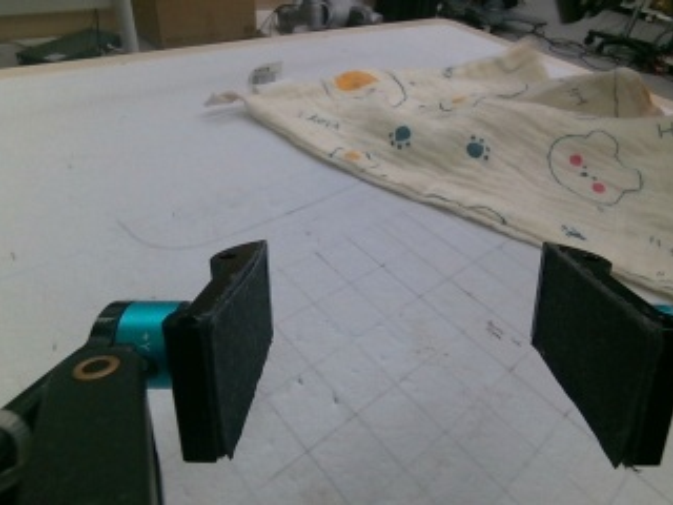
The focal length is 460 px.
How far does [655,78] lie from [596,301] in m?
3.410

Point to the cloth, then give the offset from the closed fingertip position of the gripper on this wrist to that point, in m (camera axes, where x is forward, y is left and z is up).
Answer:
(547, 158), offset (0.166, -0.117, 0.066)

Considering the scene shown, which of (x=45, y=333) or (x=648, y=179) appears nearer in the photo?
(x=45, y=333)

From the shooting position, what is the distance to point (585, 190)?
0.880 ft

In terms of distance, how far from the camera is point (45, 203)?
22.4 cm

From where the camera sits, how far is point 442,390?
0.533 ft

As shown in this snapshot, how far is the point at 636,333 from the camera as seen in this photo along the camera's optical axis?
0.224 ft

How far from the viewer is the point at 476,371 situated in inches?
6.68

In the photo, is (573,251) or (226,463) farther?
(226,463)

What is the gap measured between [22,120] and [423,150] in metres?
0.242

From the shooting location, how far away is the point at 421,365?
0.558 ft

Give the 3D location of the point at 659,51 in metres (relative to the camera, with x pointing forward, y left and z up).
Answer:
(2.830, -2.096, 1.304)

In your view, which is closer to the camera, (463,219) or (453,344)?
(453,344)

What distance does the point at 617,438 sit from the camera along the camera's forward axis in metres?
0.072

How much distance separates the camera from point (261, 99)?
0.318 metres

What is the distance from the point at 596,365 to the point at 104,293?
6.83 inches

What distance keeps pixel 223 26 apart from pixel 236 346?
2.559m

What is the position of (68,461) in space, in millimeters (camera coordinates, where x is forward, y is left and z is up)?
(50, 29, -23)
